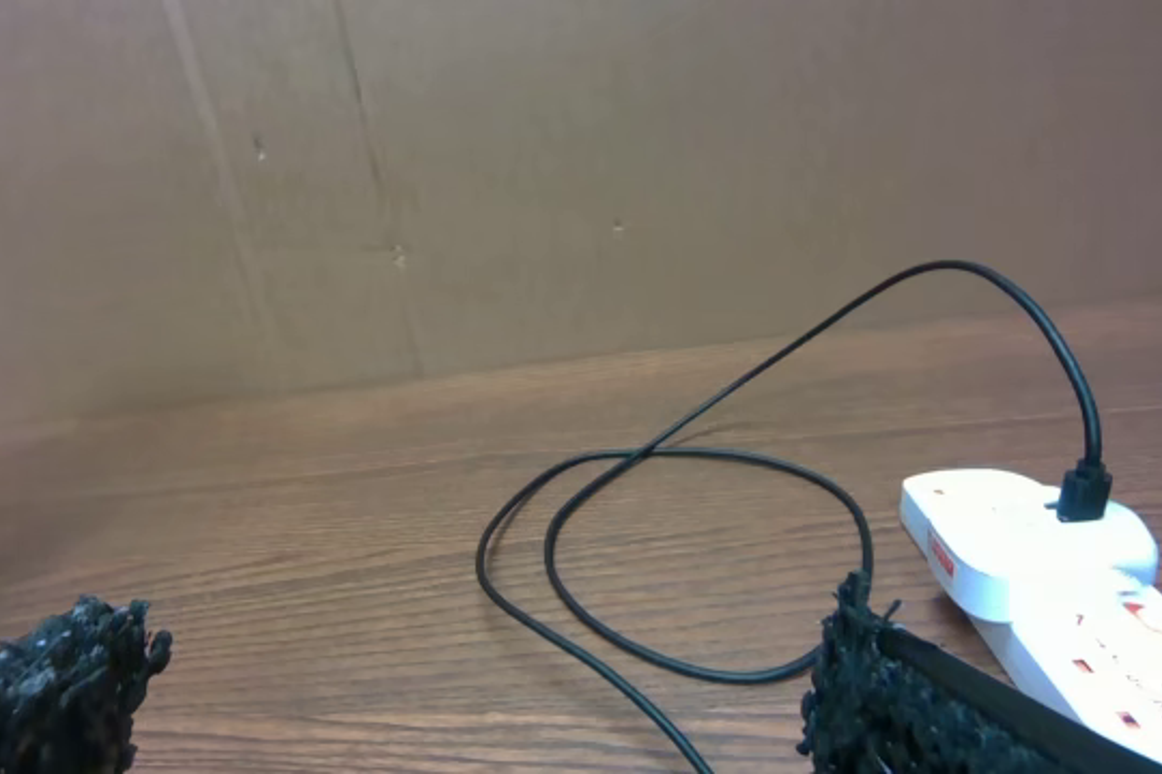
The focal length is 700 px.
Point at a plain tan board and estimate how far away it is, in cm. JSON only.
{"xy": [676, 164], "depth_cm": 56.3}
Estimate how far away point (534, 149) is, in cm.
57.2
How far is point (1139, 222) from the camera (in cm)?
53.7
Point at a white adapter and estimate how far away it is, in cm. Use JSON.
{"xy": [1049, 579], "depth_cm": 26.4}
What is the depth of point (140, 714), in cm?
34.7
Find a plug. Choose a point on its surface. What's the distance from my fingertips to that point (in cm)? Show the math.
Where the fingertips would meet: at (485, 640), depth: about 9.5 cm
Plug: at (1087, 482), depth: about 26.4 cm
Ahead = object depth - fingertip depth = 26.4 - 9.5 = 16.9 cm
Right of the fingertips: about 23.0 cm
Down from the fingertips: about 0.3 cm
Total distance = sqrt(ahead^2 + right^2 + down^2) = sqrt(16.9^2 + 23.0^2 + 0.3^2) = 28.5 cm
